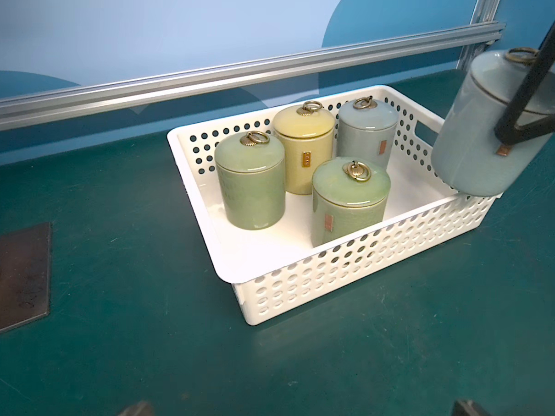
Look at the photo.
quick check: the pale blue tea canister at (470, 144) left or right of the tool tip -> That's right.
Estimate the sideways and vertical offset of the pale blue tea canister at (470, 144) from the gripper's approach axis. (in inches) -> The gripper should go 5.4in right and 1.4in up.
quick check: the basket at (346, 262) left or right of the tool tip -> That's right.
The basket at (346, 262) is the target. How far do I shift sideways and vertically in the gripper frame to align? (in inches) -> You'd move 1.6in right and 2.6in down.
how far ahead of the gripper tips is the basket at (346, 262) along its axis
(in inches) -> Approx. 7.3in.
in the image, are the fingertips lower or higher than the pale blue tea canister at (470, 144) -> The fingertips are lower in the image.
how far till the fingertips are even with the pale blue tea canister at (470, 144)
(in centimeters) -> 19.4cm forward.
